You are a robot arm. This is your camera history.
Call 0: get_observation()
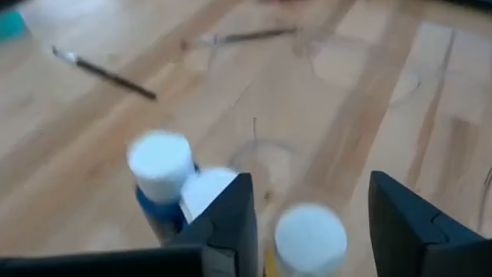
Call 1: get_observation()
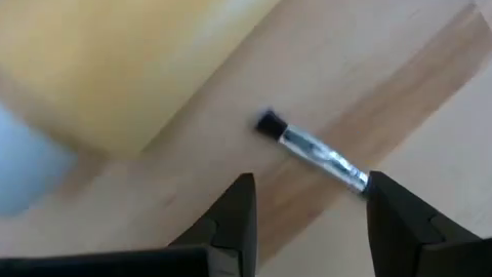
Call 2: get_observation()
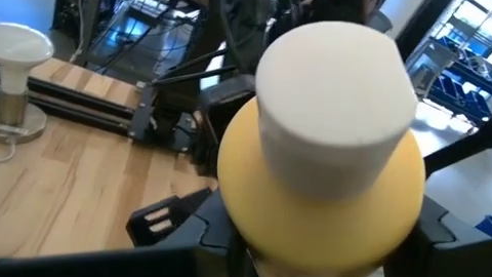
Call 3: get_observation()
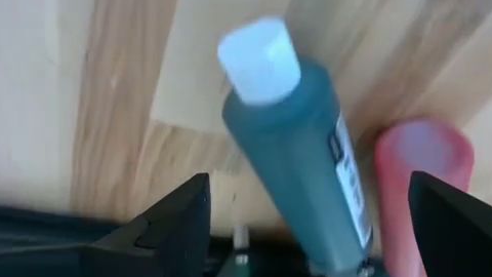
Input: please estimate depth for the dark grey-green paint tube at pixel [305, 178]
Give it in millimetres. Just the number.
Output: 149
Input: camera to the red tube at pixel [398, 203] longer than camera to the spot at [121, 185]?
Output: No.
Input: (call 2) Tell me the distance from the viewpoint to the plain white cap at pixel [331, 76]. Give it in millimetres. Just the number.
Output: 55
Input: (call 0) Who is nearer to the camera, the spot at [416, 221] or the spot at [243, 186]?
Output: spot at [416, 221]
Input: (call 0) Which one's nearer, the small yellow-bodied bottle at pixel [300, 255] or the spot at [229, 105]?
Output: small yellow-bodied bottle at pixel [300, 255]
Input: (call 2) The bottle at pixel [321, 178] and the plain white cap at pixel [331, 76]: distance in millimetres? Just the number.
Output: 17
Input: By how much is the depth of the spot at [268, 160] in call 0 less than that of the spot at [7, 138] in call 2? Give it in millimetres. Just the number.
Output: 298
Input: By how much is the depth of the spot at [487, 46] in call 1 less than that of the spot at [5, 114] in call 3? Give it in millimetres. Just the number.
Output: 27
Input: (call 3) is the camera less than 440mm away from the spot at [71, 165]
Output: Yes.
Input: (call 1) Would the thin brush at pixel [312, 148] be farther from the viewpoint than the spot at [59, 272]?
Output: Yes.
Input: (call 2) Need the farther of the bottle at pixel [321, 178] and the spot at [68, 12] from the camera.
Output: spot at [68, 12]
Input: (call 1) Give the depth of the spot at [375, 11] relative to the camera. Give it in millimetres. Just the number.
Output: 144
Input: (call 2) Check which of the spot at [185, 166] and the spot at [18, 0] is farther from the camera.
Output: spot at [18, 0]
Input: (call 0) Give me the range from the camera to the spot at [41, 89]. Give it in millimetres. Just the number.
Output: 334
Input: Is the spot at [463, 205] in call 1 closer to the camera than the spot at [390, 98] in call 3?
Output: Yes.
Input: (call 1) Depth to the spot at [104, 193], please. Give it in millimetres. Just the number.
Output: 118
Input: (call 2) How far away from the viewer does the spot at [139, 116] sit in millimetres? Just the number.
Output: 730
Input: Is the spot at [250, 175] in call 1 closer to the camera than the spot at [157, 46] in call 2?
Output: Yes.
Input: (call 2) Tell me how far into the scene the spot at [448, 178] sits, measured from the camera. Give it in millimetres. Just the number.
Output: 3195
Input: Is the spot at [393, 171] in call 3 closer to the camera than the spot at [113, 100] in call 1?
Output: No.
